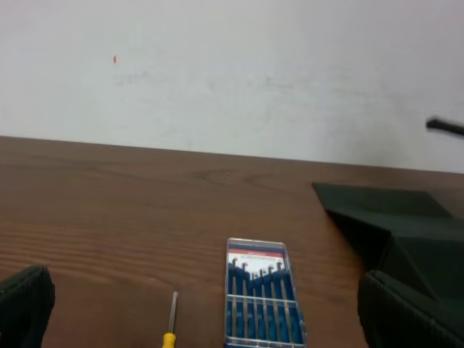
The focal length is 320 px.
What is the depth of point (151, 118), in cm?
60.9
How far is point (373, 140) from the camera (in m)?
0.591
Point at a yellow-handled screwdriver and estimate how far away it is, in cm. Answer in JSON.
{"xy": [171, 332], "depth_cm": 27.9}
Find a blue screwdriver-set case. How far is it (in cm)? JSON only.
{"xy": [264, 319], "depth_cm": 28.0}
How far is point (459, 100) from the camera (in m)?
0.544
